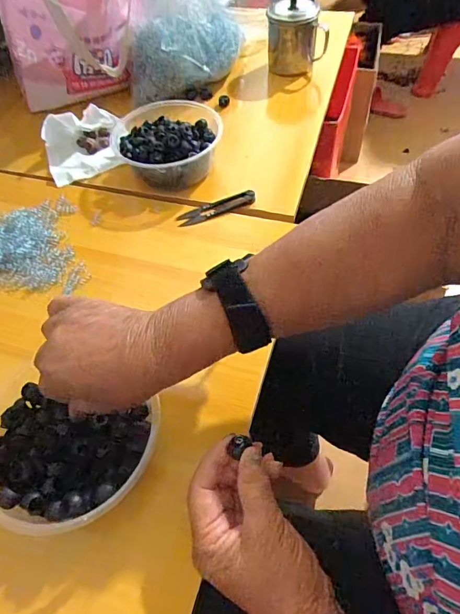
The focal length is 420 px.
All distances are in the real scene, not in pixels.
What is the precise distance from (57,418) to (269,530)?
19.2cm

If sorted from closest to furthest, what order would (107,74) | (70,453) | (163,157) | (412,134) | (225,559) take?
(225,559) → (70,453) → (163,157) → (107,74) → (412,134)

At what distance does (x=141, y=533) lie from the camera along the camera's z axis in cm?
32.9

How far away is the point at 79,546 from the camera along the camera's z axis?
0.32 m

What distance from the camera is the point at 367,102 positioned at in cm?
118.4

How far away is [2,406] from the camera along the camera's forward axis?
342mm

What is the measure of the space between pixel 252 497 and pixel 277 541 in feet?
0.10

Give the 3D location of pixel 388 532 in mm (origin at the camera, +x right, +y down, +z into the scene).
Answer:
(110, 156, 289)

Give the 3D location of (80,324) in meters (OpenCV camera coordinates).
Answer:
(-0.109, 0.013, 0.304)

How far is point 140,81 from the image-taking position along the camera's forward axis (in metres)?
0.65

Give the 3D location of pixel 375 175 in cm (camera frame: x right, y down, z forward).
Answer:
(45.5, -40.9, 130.1)

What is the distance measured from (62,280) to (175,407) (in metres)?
0.21

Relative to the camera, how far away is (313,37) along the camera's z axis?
0.66m

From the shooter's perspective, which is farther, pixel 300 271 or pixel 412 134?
pixel 412 134

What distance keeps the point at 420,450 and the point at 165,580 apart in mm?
209

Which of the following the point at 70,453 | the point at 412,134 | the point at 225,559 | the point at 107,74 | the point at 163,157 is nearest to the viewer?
the point at 225,559

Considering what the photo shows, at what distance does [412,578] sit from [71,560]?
0.800 ft

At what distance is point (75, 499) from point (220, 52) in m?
0.66

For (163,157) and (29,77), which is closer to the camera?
(163,157)

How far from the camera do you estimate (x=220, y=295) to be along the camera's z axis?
0.951 ft

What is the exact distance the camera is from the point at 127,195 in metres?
0.56

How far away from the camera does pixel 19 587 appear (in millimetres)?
311

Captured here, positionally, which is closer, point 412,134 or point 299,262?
point 299,262
